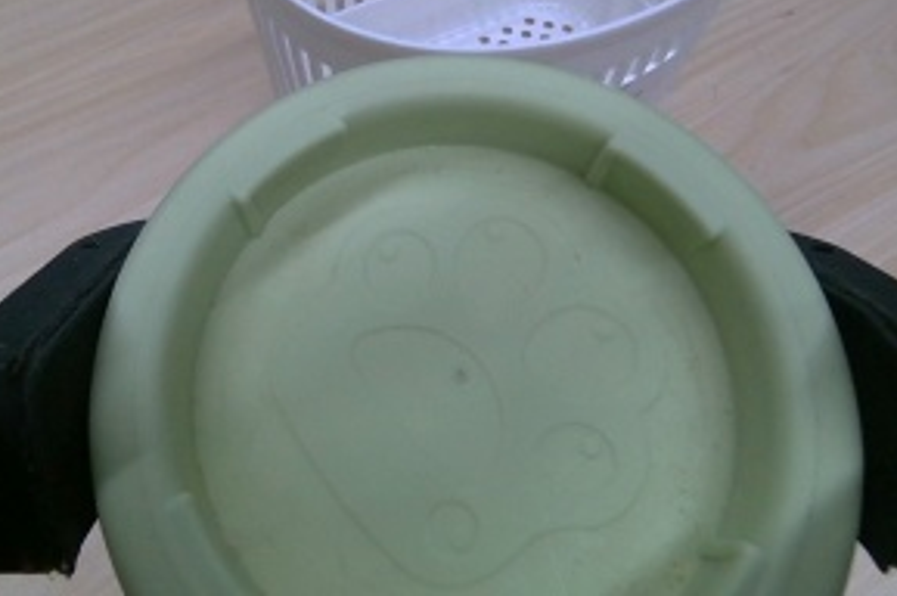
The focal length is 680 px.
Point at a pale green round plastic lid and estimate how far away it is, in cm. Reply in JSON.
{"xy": [473, 377], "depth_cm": 7.1}
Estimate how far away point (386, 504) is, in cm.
6.7
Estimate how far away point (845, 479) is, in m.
0.064
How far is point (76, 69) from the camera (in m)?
0.292
